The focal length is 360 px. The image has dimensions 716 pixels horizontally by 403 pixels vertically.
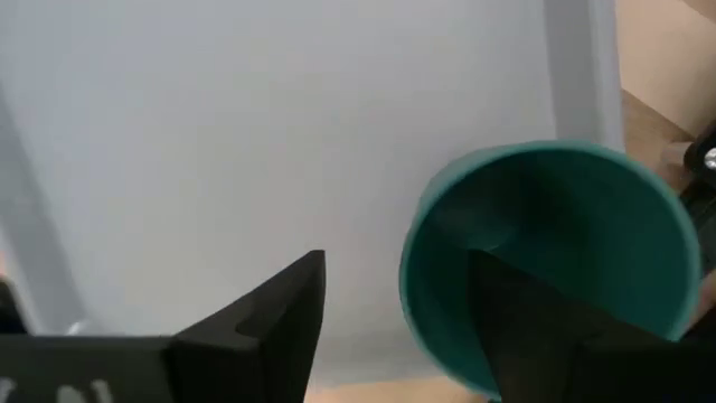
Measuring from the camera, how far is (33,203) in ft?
0.803

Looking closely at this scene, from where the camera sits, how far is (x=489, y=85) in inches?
7.78

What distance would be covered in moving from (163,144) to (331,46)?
0.412ft

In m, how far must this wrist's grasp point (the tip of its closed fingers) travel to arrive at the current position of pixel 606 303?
0.081

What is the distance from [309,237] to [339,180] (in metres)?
0.043

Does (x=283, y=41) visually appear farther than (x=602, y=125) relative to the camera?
Yes

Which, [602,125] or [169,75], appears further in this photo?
[169,75]

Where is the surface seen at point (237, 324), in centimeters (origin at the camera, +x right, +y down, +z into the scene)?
(-2.2, 2.1, 6.3)

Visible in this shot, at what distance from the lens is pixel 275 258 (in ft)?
0.792

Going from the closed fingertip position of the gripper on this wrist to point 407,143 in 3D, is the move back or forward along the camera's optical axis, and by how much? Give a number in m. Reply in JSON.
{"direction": "forward", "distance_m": 0.102}

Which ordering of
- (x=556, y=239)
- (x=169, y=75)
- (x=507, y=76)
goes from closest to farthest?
(x=556, y=239)
(x=507, y=76)
(x=169, y=75)

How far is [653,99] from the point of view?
18.9cm

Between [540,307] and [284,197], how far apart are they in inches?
7.21

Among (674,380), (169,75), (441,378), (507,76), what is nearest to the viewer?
(674,380)

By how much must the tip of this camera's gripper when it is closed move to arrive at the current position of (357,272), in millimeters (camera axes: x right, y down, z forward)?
(-14, 25, 126)

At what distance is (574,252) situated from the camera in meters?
0.157

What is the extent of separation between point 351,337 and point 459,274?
0.303 feet

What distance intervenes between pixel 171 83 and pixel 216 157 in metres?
0.052

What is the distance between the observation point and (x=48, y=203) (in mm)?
250

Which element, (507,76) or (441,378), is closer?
(507,76)

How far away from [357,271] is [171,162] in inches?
5.53

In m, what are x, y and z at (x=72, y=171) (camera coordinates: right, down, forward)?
(-0.200, -0.023, 0.247)

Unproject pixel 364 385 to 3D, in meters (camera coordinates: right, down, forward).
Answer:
(0.001, 0.129, 0.256)

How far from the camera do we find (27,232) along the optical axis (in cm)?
24.4

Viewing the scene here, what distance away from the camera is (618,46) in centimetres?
18.2

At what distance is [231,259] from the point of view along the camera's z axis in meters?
0.246

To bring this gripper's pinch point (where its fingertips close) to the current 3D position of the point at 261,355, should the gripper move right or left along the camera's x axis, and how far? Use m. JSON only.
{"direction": "left", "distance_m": 0.027}
